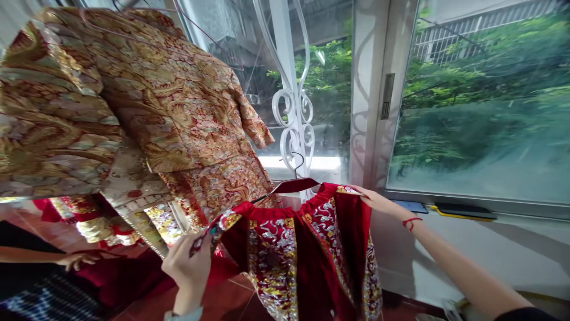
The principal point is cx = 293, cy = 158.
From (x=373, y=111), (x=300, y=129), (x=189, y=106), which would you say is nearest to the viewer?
(x=300, y=129)

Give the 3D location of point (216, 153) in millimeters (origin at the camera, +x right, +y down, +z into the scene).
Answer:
(-251, -22, 466)

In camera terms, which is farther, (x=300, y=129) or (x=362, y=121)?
(x=362, y=121)

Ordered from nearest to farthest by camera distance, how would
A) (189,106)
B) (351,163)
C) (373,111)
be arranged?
(189,106) < (373,111) < (351,163)

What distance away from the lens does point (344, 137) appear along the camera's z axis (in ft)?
2.073

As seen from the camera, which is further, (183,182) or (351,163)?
(351,163)

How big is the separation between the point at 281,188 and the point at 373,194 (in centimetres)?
26.2

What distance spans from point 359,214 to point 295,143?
383 millimetres

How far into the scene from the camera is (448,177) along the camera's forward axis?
578 mm

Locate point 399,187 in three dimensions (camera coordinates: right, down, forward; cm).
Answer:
(49.1, 17.4, 65.8)

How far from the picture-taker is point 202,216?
0.460 meters

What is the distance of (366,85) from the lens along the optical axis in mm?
491

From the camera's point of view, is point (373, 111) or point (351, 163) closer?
point (373, 111)

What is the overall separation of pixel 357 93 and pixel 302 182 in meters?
0.470

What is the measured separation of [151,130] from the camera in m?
0.350

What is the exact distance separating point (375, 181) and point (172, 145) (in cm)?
78.1

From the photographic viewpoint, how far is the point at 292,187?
0.351 meters

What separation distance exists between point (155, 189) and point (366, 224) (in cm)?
65.3

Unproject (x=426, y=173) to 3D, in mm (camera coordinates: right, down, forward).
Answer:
(563, 83, 601)

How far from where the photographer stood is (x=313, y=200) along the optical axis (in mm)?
380

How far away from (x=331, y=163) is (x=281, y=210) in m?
0.993

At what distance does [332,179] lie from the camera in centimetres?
75.4

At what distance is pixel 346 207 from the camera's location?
0.466 metres
